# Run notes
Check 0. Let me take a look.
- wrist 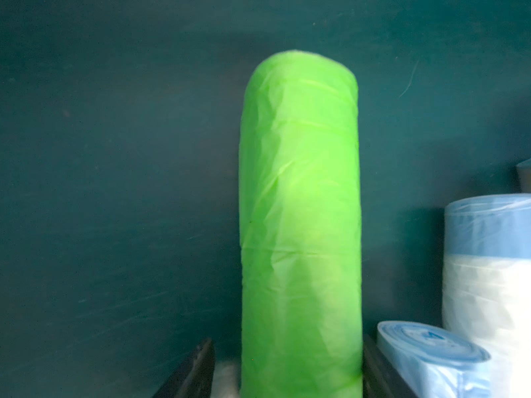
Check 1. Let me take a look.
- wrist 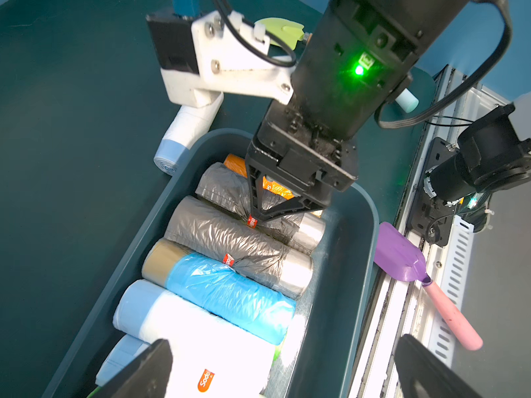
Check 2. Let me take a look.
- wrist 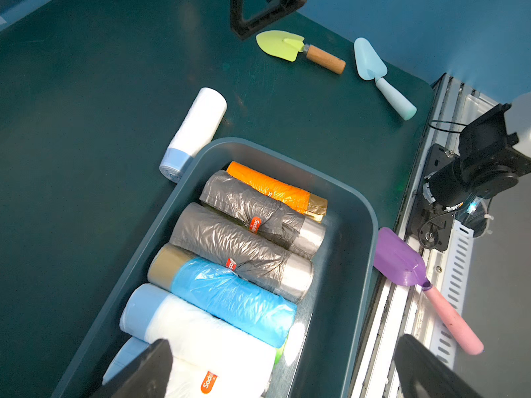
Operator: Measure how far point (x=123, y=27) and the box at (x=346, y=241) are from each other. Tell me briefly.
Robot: About 0.536m apart.
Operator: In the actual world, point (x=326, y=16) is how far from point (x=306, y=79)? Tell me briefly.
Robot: My estimate is 0.184m.
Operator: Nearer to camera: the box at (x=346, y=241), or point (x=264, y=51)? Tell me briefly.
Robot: The box at (x=346, y=241) sits closer.
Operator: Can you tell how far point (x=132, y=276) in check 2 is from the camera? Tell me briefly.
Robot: 0.237m or so.
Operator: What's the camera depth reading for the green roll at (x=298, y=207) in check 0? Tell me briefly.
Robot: Maybe 0.072m.
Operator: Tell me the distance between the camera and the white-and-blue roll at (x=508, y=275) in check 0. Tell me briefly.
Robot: It's 0.085m away.
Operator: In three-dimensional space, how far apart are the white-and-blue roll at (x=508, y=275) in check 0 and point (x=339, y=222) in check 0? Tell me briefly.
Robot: Straight line: 0.081m.
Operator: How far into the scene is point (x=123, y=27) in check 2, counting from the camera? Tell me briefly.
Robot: It's roughly 0.454m from the lens.
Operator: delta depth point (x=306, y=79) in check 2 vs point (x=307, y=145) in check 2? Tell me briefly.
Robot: Depth difference is 0.062m.
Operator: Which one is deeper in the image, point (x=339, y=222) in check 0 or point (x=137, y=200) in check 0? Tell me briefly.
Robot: Point (x=137, y=200) in check 0 is farther.
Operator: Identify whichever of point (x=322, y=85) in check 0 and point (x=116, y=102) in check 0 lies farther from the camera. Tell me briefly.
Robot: It would be point (x=116, y=102) in check 0.
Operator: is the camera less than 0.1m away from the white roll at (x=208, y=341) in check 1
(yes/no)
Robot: No
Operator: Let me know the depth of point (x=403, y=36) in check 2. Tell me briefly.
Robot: 0.502m or so.
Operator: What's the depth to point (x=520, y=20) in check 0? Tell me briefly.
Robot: About 0.148m.
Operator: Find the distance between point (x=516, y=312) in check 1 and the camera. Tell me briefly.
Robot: Maybe 0.325m.
